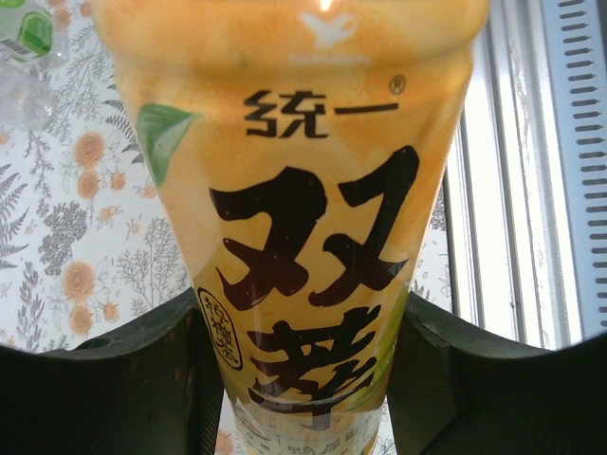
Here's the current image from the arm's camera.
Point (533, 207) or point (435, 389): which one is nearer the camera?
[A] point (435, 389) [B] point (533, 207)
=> [A]
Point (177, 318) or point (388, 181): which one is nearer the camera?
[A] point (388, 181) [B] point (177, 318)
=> [A]
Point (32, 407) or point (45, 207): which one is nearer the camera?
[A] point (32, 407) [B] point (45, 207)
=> [A]
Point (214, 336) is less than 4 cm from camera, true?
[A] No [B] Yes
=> [A]
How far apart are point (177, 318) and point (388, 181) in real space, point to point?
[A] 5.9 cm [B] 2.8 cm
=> [A]
